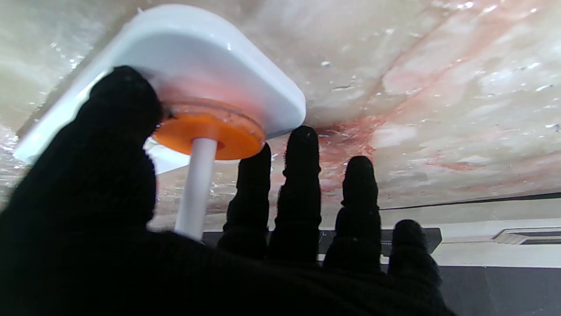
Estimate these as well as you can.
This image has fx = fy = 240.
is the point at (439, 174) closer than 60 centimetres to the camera Yes
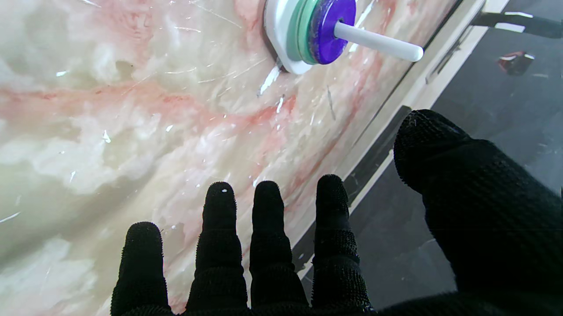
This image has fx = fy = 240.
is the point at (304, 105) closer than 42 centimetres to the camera Yes
